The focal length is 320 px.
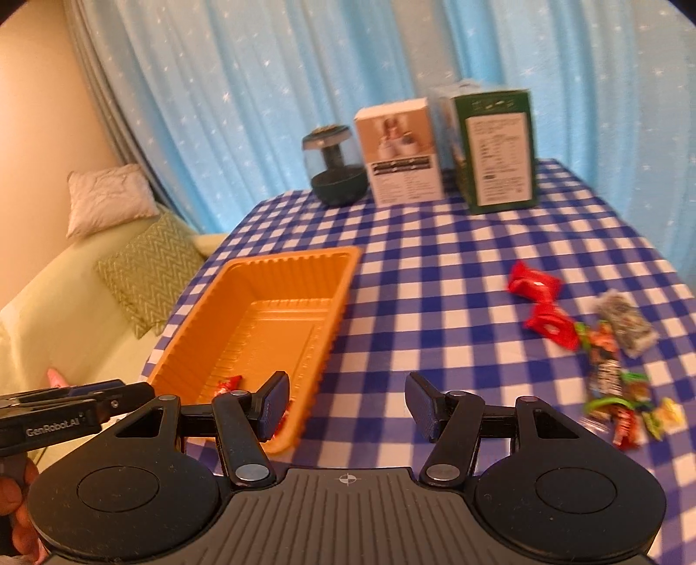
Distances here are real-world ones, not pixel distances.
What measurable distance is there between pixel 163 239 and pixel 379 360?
1.174 meters

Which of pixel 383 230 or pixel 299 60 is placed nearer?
pixel 383 230

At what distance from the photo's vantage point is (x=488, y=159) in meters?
0.435

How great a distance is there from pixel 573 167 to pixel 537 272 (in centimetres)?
58.1

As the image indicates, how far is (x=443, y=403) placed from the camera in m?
0.095

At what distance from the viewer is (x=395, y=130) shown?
50.8cm

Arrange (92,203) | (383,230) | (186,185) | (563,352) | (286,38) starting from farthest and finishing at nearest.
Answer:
(186,185)
(92,203)
(286,38)
(383,230)
(563,352)

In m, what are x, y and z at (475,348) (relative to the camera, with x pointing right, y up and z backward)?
(0.133, -0.049, -0.318)

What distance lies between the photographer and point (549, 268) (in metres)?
0.364

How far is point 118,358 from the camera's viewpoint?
41.85 inches

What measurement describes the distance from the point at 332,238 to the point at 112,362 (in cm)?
109.7

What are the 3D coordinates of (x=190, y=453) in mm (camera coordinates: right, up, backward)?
(-173, -169, -303)

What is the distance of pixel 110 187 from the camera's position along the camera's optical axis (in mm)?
1093

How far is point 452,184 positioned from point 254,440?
64.5 centimetres

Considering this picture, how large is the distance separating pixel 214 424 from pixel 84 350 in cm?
137.6

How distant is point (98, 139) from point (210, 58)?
0.911 metres

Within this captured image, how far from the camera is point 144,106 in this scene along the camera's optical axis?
3.318 ft

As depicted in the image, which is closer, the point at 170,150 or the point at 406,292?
the point at 406,292

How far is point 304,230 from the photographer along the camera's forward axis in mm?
623

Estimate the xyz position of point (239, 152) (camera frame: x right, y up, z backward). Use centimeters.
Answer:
(-37.6, 52.4, -102.1)

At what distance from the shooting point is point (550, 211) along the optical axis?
0.451 m

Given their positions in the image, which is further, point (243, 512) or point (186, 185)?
point (186, 185)

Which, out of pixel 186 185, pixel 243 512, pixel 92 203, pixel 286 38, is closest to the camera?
pixel 243 512
